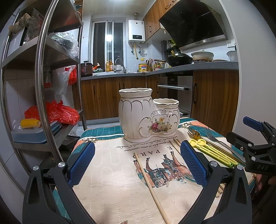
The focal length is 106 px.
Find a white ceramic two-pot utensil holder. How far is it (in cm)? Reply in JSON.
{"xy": [148, 113], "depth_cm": 24.4}
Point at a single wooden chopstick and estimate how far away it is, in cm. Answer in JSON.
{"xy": [150, 186], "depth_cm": 13.8}
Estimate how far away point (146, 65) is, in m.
1.883
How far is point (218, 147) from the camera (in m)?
0.194
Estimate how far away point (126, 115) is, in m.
0.244
